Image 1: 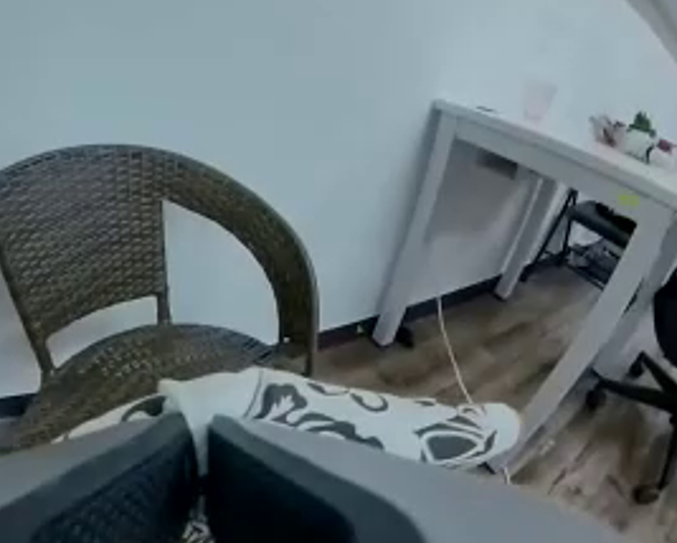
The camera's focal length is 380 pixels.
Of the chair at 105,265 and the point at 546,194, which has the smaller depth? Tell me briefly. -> The chair at 105,265, I think.
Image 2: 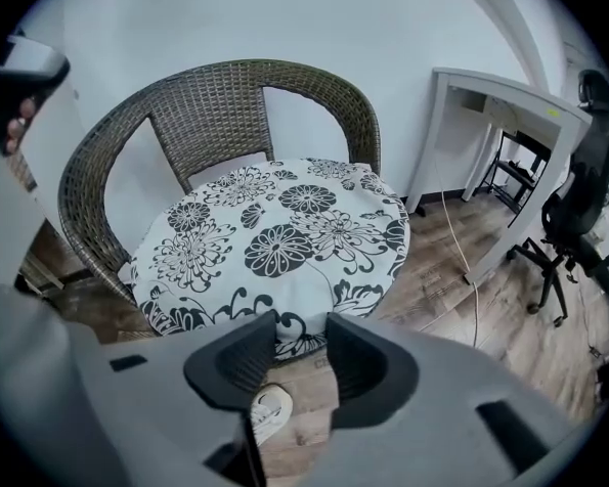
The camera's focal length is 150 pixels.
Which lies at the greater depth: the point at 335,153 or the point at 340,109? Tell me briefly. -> The more distant is the point at 335,153.
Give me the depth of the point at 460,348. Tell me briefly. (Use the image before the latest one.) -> Roughly 1.358 m from the viewpoint.
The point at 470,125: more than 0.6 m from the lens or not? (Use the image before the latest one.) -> yes
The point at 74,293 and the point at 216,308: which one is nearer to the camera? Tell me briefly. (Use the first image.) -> The point at 74,293.
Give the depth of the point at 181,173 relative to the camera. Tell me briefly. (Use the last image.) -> Around 0.272 m.
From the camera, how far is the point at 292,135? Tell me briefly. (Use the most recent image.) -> I'd say 0.431 m.
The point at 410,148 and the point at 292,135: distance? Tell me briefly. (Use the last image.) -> Just about 0.553 m.
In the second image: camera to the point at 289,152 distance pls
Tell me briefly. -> Its depth is about 0.471 m.
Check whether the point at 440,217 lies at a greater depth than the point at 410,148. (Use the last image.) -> yes
